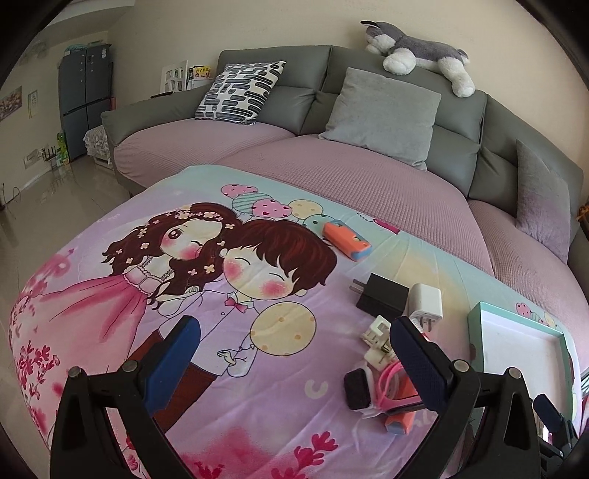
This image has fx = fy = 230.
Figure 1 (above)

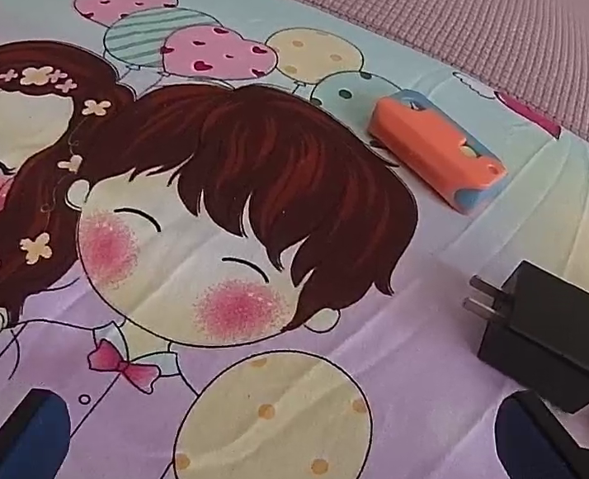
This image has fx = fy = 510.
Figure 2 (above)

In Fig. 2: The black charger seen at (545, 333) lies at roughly 16.8cm from the camera.
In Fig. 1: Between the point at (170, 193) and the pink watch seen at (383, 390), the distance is 43.6cm.
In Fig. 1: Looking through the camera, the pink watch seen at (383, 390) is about 14.3cm away.
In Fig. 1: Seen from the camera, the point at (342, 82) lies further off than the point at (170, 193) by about 45.9cm.
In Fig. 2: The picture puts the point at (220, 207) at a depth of 20.3cm.
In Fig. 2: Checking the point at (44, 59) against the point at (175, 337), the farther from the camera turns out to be the point at (44, 59).
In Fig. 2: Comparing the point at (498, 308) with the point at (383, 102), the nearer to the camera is the point at (498, 308).
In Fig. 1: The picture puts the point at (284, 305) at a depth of 23.9cm.
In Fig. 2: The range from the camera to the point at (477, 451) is 16.4cm.
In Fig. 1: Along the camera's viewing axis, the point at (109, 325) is 17.7cm out.
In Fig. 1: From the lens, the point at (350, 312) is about 23.8cm away.
